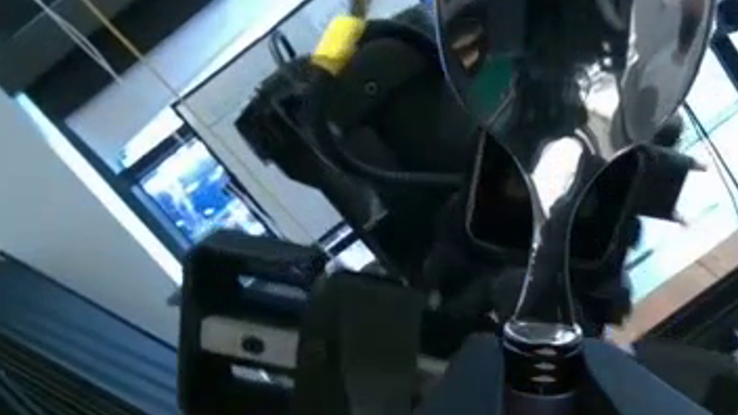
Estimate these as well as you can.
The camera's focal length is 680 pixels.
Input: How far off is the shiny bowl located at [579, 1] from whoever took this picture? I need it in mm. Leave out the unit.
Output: 92
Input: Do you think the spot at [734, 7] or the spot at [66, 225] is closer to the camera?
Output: spot at [734, 7]
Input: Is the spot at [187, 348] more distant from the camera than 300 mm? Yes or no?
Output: no
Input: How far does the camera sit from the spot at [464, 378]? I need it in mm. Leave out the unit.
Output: 84
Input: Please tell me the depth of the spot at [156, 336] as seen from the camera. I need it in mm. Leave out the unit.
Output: 3417
